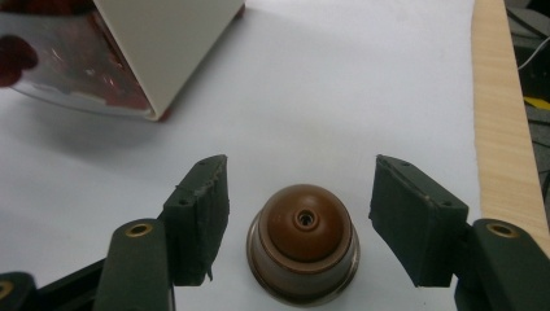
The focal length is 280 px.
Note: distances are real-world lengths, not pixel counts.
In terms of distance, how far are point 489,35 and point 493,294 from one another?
0.941 feet

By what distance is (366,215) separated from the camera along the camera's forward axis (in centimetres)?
14.6

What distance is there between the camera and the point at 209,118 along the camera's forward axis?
7.25 inches

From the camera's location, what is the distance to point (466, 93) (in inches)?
7.53

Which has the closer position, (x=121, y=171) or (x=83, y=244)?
(x=83, y=244)

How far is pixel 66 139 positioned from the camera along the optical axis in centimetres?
17.8

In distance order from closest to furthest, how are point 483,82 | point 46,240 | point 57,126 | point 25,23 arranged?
point 25,23 → point 46,240 → point 57,126 → point 483,82

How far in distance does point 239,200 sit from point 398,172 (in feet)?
0.295

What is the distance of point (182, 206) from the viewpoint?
0.224 feet

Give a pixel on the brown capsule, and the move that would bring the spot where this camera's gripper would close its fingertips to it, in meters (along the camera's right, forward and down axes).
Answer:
(302, 240), offset (0.002, -0.008, 0.025)

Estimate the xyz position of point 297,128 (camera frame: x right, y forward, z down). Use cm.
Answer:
(1.5, 17.7, -1.7)

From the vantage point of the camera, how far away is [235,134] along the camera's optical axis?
0.177 metres

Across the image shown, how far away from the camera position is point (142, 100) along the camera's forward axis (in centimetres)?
15.0

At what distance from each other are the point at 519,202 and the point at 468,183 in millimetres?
38

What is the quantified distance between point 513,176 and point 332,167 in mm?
114

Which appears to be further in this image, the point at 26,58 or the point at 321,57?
the point at 321,57

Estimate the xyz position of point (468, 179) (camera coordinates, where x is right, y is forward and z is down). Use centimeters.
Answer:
(10.8, 15.6, 1.4)

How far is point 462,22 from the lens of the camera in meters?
0.237
